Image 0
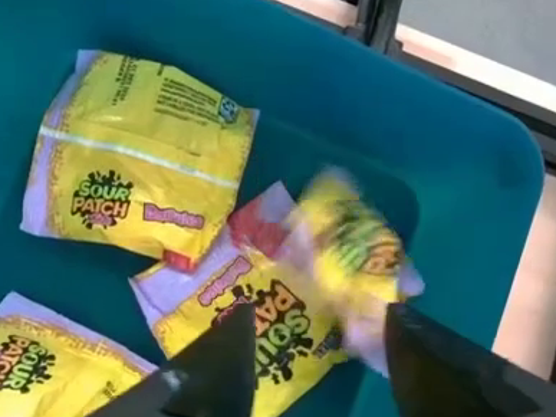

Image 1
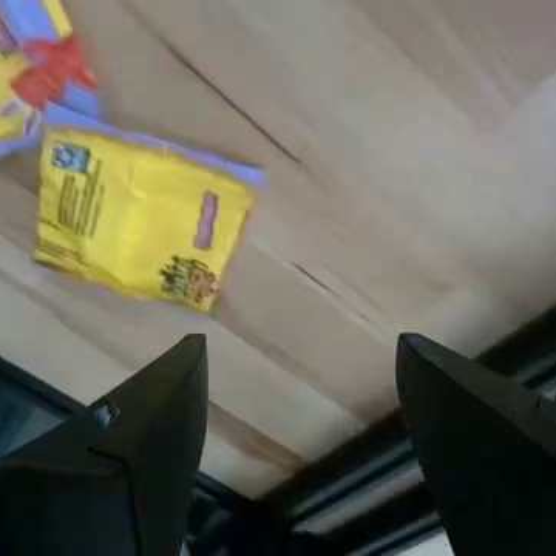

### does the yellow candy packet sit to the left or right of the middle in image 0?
Left

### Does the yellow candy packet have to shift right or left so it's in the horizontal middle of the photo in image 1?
Right

